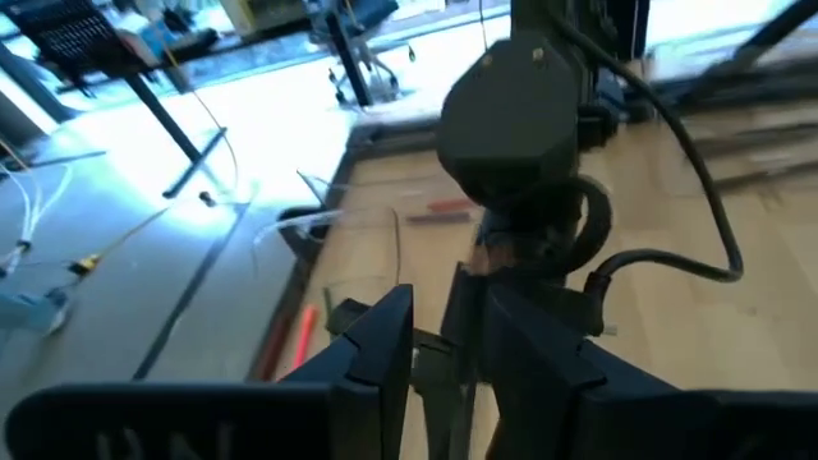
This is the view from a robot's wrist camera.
lateral/vertical alignment correction for the dark stick at pixel [454, 335]
Use mm. The offset is 11 mm to the right and 65 mm down.
Approach-axis distance from fingertips to the dark stick at pixel [454, 335], please. Use mm. That'd be 84 mm.
